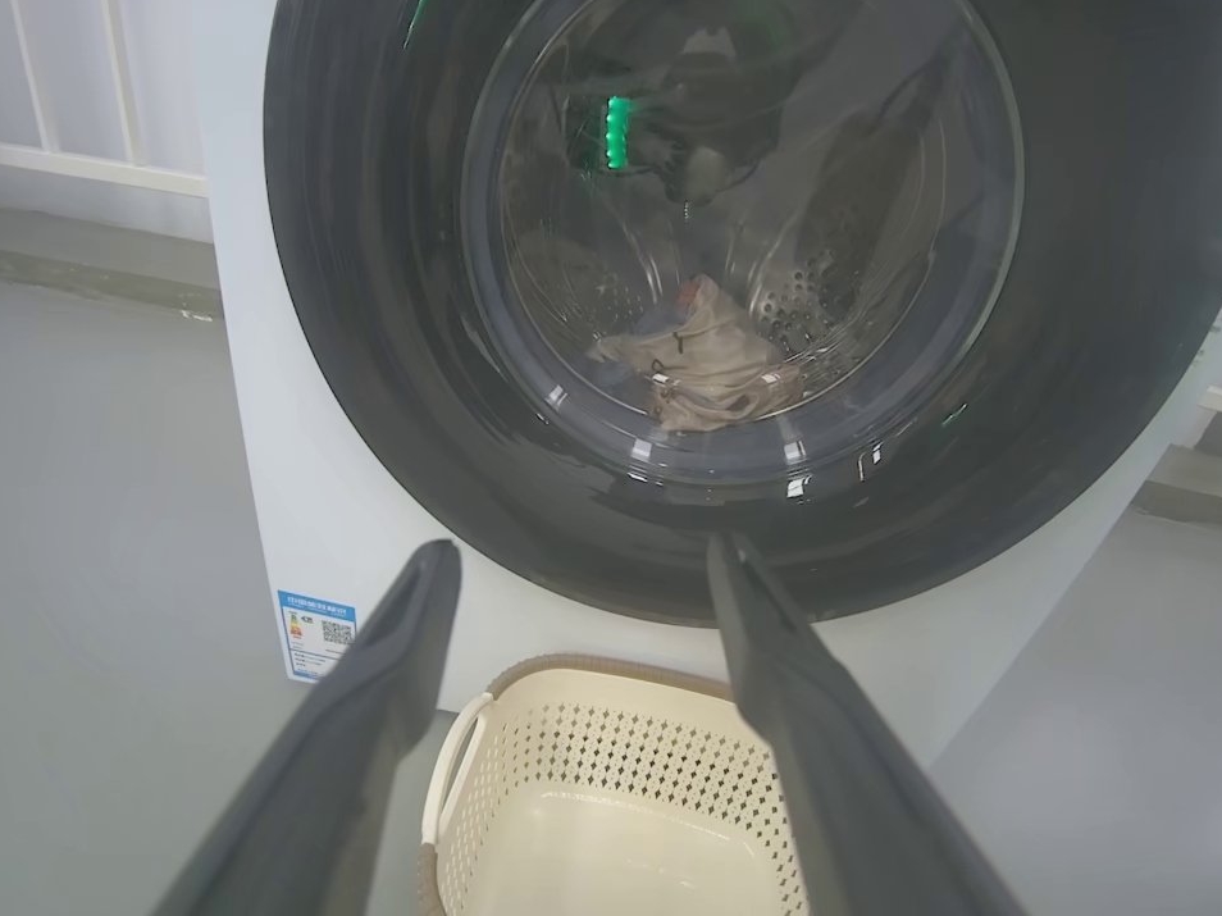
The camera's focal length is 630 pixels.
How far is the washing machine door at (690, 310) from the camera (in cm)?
31.8
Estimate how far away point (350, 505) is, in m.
0.46
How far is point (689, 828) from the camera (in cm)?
55.3
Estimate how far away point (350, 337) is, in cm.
35.8
